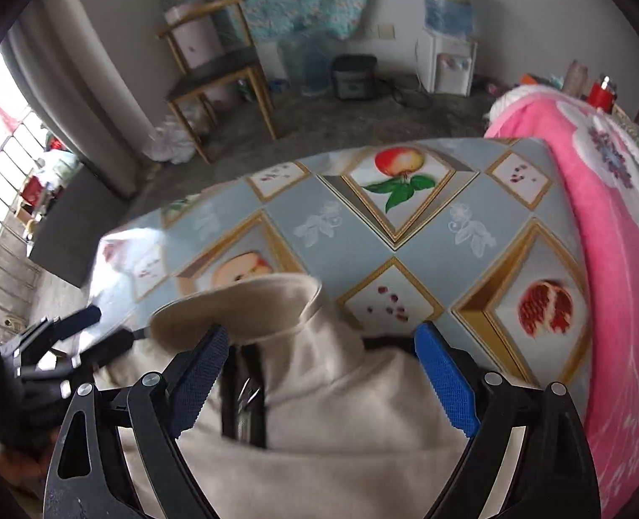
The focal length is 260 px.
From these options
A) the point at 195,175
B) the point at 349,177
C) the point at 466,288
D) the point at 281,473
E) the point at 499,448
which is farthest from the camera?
the point at 195,175

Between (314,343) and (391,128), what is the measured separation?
1.179 meters

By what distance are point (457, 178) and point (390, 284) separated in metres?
0.125

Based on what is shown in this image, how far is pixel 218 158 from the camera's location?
3.737ft

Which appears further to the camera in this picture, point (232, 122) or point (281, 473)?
point (232, 122)

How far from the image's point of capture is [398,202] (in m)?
0.224

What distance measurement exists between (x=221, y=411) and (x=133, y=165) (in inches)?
61.52

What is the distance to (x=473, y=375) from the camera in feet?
0.228

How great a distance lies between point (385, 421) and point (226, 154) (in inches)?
50.38

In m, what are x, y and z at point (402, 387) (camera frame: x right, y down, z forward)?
(0.055, 0.084, 0.150)

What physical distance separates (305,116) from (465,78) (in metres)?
1.045

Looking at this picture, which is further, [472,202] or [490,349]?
[472,202]

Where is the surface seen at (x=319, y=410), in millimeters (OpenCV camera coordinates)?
(0, 103, 156)

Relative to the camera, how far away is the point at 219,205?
0.912 feet

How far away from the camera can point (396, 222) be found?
0.215 metres

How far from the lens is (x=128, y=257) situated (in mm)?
271

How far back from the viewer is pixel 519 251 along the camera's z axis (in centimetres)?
16.5

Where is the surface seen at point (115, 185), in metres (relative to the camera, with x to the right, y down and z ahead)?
(-1.245, -0.451, 1.179)

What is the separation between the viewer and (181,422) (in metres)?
0.061

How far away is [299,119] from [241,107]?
494 mm

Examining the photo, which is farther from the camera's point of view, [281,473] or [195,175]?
[195,175]

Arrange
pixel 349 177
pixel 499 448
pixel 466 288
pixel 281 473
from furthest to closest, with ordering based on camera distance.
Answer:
pixel 349 177, pixel 466 288, pixel 281 473, pixel 499 448

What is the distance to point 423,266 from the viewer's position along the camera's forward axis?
0.191 m
